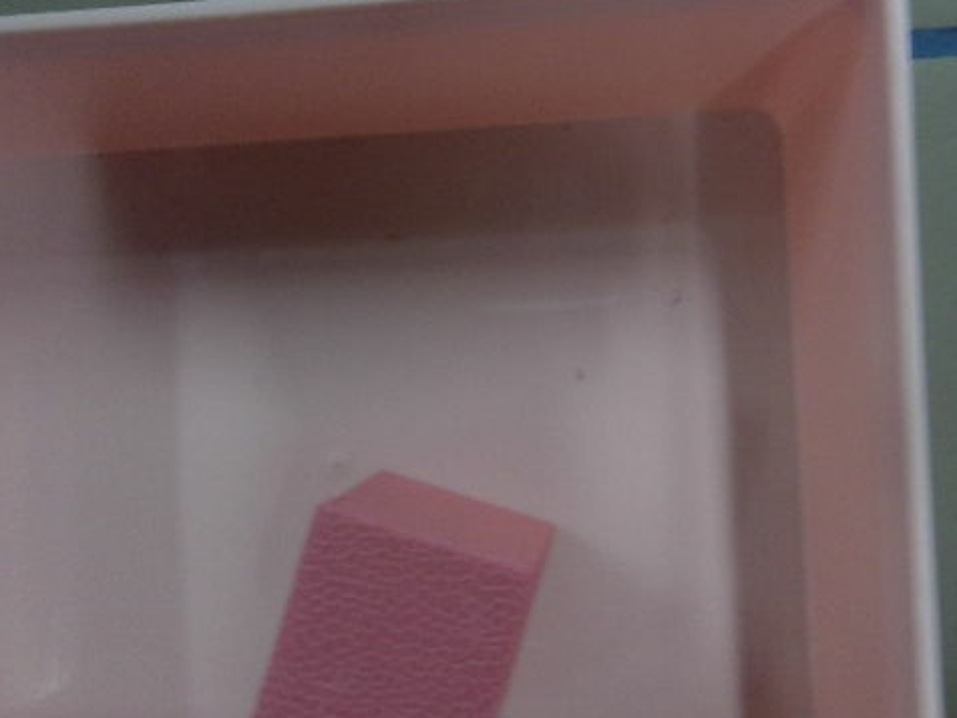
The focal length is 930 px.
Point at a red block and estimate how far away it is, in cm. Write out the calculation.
Position in the image: (393, 658)
Edges: (292, 593), (514, 660)
Span in pixels = √((514 - 292)² + (660 - 593)²) = 232 px
True span ≈ 6.2 cm
Depth = focal length · true span / span in pixels = 930 · 6.2 / 232 = 24.9 cm
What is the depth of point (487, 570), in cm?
24.5
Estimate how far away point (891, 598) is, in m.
0.216
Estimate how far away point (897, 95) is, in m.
0.204
